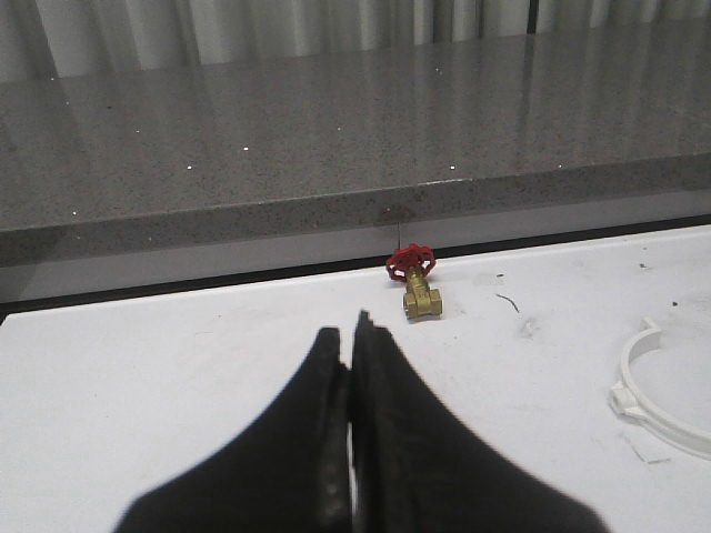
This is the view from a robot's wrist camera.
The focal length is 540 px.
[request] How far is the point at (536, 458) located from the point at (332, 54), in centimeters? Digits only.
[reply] 87.6
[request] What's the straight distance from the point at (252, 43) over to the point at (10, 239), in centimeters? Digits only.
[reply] 67.7
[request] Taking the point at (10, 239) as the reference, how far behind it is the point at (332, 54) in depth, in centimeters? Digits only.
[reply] 53.4
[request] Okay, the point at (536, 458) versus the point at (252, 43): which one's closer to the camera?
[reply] point at (536, 458)
